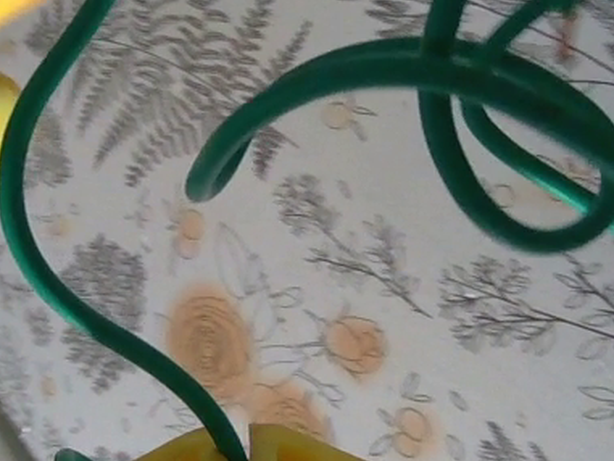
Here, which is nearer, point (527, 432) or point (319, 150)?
point (527, 432)

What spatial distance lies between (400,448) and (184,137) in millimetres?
122

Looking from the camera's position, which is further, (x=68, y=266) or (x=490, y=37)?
(x=68, y=266)

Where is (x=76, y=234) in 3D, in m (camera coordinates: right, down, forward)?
(-0.097, 0.002, 0.255)

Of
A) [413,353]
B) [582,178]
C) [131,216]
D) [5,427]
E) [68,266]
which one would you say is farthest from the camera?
[5,427]

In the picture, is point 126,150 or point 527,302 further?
point 126,150

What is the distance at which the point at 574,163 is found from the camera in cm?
14.9

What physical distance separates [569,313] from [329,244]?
65mm

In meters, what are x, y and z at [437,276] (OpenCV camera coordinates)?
(0.033, 0.012, 0.167)

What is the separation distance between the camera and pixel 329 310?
0.19 m

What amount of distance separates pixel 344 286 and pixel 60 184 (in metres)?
0.14

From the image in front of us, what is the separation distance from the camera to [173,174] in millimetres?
222

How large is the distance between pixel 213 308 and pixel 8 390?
14.4 centimetres

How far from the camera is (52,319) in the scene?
0.27 m

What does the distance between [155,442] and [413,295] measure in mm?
119

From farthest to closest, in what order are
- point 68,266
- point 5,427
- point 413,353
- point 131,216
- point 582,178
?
point 5,427
point 68,266
point 131,216
point 413,353
point 582,178

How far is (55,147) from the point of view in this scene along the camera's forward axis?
0.26m

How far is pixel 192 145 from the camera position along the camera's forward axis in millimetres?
216

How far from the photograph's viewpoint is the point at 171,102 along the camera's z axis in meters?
0.22

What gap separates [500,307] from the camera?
0.16m

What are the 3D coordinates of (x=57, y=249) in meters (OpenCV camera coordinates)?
(-0.108, 0.008, 0.263)

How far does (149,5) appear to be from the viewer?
0.748 feet

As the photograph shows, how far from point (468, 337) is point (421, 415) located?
0.03 m
